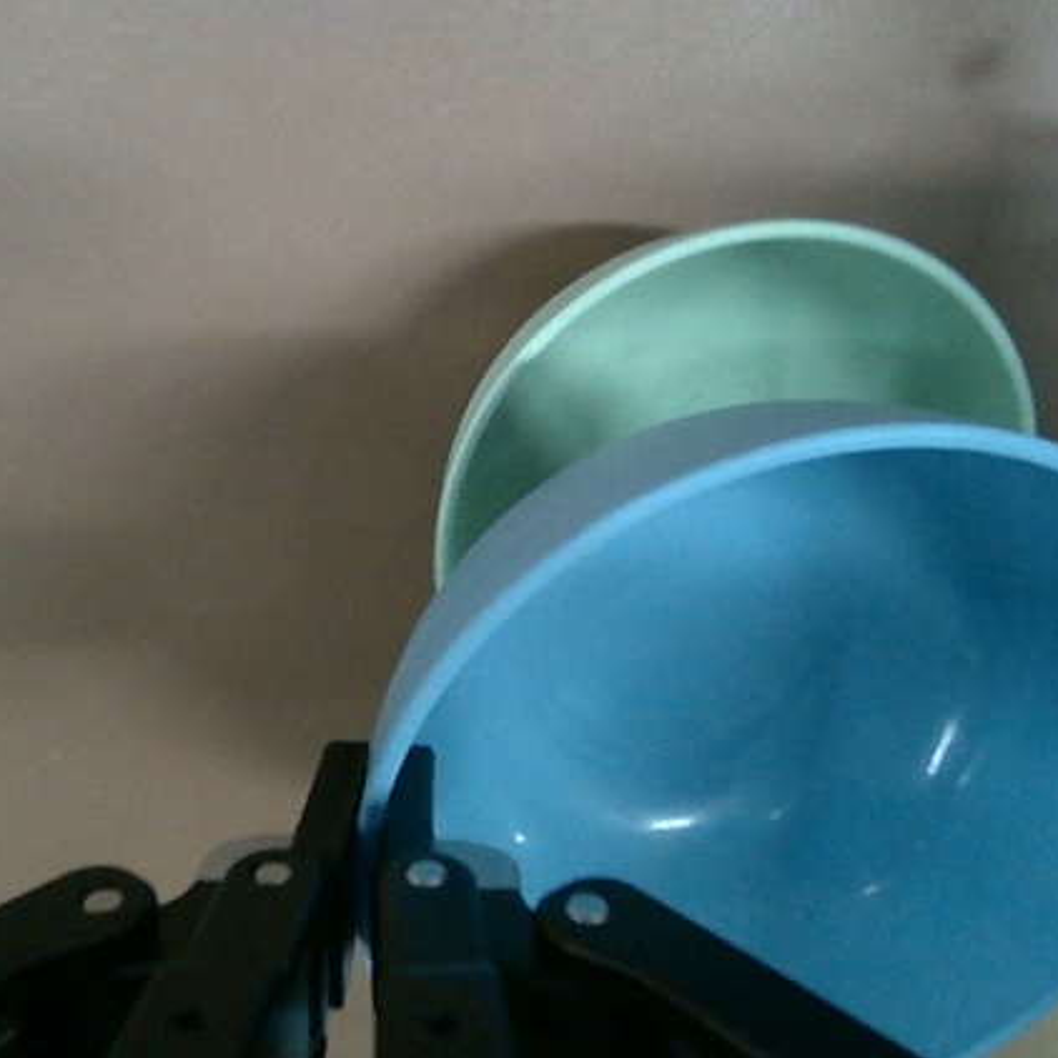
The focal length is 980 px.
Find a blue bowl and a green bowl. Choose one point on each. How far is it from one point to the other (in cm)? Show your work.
Blue bowl: at (856, 678), depth ~ 18.4 cm
Green bowl: at (770, 309), depth ~ 21.8 cm
Offset in the image plane ~ 7.6 cm
Depth offset = 21.8 - 18.4 = 3.4 cm
Straight-line distance = sqrt(offset in the image plane**2 + depth offset**2) = sqrt(7.6**2 + 3.4**2) = 8.3 cm
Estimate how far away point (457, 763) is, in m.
0.18
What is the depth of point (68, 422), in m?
0.23
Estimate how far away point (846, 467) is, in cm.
16.4
